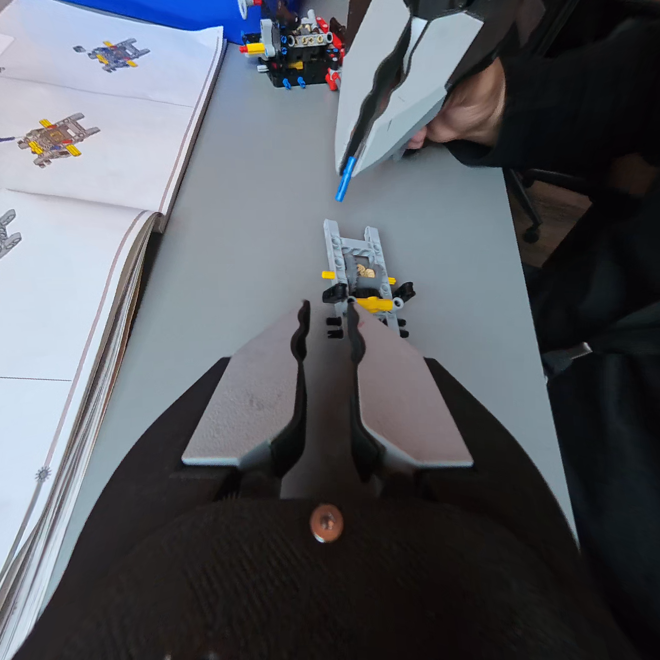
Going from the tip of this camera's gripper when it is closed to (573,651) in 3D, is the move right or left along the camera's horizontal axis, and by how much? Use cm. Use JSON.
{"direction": "right", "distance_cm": 3.3}

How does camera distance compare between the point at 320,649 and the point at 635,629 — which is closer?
the point at 320,649

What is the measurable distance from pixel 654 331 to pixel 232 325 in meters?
0.262

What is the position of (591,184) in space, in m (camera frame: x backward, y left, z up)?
(-0.319, -0.301, 0.168)

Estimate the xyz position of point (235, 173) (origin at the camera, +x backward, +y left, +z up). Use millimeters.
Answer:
(-226, 77, 128)

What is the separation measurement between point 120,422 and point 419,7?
28.8 cm

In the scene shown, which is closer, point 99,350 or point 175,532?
point 175,532

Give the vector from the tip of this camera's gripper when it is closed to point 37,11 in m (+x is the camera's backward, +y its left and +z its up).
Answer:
(-0.119, 0.286, 0.297)

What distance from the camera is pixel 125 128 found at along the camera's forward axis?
223mm

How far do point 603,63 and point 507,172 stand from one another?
1218 mm

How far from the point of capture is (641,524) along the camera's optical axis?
0.533 feet

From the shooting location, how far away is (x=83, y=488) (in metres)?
0.128

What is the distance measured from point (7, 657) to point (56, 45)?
1.417 feet

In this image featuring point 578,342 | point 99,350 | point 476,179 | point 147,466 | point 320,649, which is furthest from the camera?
point 476,179

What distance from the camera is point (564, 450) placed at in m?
0.201

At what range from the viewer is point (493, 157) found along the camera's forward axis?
0.269 meters

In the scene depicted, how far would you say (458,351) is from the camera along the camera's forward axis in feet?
0.617

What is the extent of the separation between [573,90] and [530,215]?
4.019ft

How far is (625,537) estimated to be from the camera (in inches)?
6.70

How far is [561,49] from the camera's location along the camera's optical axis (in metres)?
0.672

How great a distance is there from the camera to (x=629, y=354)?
180 millimetres

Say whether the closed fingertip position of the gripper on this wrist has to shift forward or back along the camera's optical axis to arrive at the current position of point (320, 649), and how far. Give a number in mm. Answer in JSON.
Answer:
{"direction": "back", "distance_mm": 115}

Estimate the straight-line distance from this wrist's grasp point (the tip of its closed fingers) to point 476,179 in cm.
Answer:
22.7

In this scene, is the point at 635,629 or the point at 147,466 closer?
the point at 147,466

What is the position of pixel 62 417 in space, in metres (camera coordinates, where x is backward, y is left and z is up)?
(-0.133, 0.129, -0.042)

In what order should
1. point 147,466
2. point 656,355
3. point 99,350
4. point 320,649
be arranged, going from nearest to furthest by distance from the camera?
point 320,649 → point 147,466 → point 99,350 → point 656,355

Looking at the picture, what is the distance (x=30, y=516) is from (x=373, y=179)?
0.300 m
